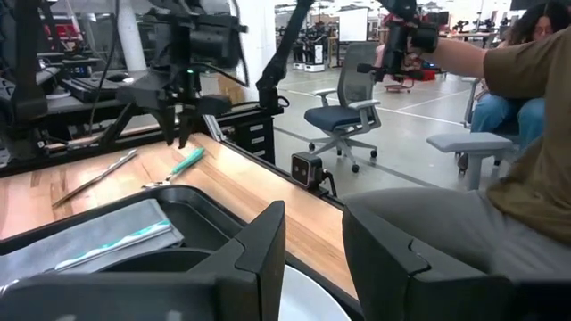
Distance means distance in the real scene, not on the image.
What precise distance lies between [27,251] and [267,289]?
0.435 metres

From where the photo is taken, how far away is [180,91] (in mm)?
442

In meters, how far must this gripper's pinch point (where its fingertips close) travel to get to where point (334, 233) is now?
0.284

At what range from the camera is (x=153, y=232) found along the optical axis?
356 mm

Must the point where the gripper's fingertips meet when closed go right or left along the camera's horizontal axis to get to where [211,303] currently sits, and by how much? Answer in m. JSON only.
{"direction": "left", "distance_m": 0.020}

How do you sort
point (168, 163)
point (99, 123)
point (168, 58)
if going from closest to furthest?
1. point (168, 58)
2. point (168, 163)
3. point (99, 123)

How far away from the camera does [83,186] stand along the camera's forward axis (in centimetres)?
55.5

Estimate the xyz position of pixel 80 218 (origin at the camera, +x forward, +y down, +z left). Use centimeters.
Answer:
(40.4, 7.8, 29.3)

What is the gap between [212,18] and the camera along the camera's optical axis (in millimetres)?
399

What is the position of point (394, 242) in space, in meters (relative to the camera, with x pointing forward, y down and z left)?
(0.072, 0.020, -0.027)

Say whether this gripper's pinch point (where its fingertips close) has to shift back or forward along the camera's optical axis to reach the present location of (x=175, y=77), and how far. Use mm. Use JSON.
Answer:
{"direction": "forward", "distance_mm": 318}

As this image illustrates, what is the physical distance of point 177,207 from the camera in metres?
0.455

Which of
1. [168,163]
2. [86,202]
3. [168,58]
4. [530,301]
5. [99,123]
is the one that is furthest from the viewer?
[99,123]

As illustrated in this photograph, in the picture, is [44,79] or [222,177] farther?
[44,79]

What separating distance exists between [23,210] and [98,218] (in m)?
0.200

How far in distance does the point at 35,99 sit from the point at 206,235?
475 millimetres

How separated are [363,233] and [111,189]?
1.906 feet

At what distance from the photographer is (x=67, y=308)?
0.036m

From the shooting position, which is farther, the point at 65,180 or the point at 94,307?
the point at 65,180

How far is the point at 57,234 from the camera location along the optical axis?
0.376 metres

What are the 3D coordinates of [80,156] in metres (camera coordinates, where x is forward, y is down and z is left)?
(0.696, -0.018, 0.504)

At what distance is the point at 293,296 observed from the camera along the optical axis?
264 mm

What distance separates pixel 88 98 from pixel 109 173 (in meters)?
0.612

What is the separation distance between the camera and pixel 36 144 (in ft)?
2.140

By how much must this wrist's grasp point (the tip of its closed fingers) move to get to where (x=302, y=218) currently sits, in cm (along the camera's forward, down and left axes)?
(30.6, 6.0, -1.1)

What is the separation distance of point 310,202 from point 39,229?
1.233ft

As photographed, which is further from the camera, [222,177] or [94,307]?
[222,177]
